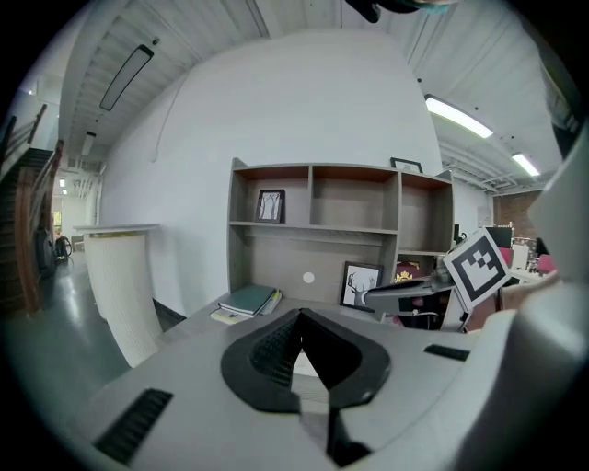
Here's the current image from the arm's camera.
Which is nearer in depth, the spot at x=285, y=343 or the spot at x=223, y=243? The spot at x=285, y=343.
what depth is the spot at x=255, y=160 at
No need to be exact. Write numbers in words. Six hundred seven millimetres.
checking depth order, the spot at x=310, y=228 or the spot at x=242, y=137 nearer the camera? The spot at x=310, y=228.
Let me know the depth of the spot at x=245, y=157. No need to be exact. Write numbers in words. Six hundred sixteen millimetres.
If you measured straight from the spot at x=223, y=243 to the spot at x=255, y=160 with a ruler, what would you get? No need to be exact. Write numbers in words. Four hundred forty-six millimetres.
